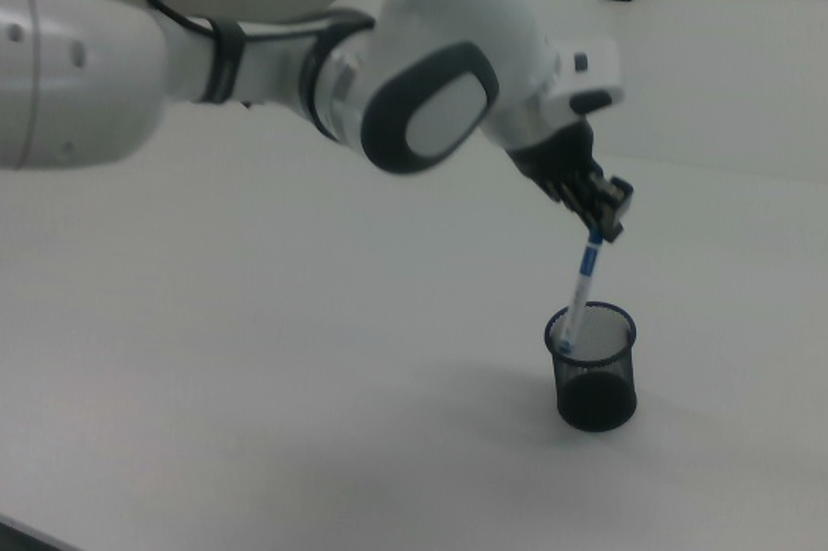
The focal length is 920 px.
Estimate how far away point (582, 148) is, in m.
0.783
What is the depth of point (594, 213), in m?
0.847
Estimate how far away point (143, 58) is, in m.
0.530
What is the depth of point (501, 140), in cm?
75.3
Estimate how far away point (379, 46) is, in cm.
65.5
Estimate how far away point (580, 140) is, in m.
0.780
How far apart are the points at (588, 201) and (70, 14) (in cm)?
47.8
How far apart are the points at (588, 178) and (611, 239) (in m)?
0.107
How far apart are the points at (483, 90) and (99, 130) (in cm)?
26.6
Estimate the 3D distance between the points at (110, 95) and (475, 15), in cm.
25.7
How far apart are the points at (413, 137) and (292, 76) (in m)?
0.128
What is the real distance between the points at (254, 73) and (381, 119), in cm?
12.1
